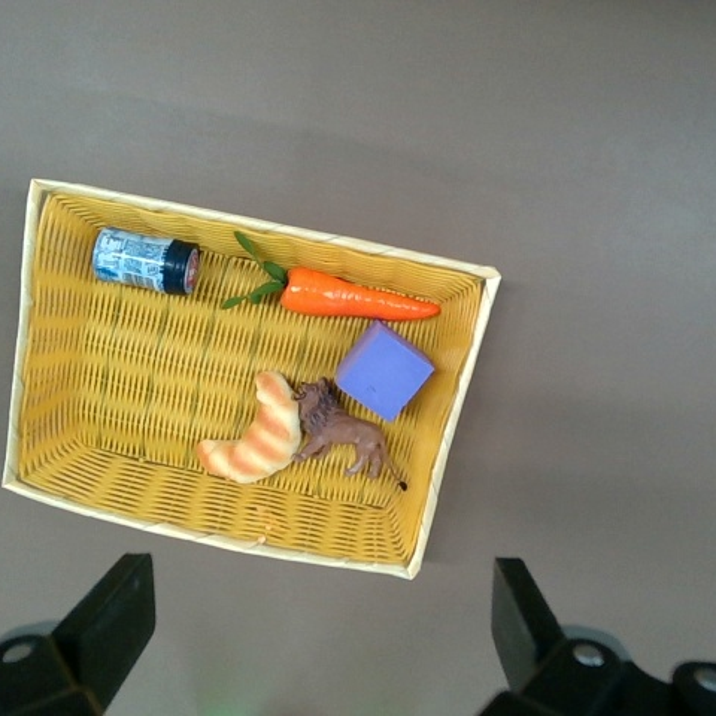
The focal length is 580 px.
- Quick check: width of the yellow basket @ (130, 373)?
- 38.6 centimeters.
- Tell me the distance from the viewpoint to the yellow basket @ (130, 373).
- 56.0 centimeters.
